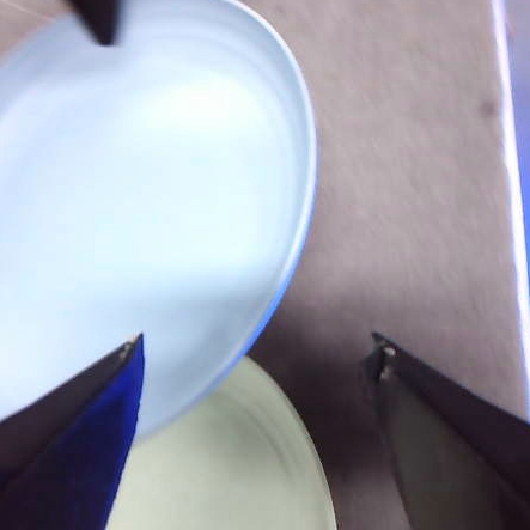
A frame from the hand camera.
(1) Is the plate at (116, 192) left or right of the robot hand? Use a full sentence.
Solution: Compared with the jaws, the plate at (116, 192) is off to the left.
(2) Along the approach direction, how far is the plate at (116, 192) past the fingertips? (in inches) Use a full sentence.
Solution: Only counting the approach direction, the plate at (116, 192) is forward of the fingertip plane by 5.2 in.
